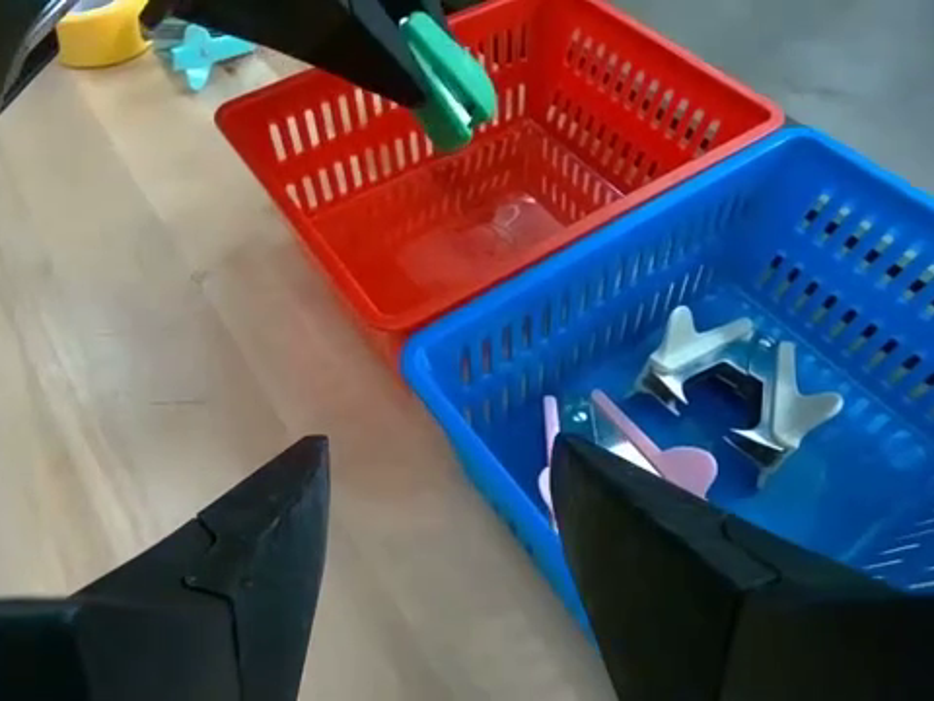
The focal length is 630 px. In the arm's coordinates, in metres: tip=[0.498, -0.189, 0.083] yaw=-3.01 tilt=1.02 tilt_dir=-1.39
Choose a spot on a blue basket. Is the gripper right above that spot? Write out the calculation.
Blue basket: at (923, 256)
Where the gripper would land: (452, 601)
Offset right in the image ≈ 0.137 m
Offset up in the image ≈ 0.077 m
Image right, in the arm's axes = (cos(yaw), sin(yaw)) = (cos(-3.01), sin(-3.01)) = (-0.991, -0.131)
Image up, in the arm's axes = (-sin(yaw), cos(yaw)) = (0.131, -0.991)
Move = offset right * image right + offset up * image up = 0.137 * (-0.991, -0.131) + 0.077 * (0.131, -0.991) = (-0.126, -0.094) m
Target = tip + move = (0.498, -0.189) + (-0.126, -0.094) = (0.372, -0.283) m
Length of the move = sqrt((-0.126)^2 + (-0.094)^2) = 0.157 m
Lined up (within 0.02 m)? 0.157 >= 0.02, so no
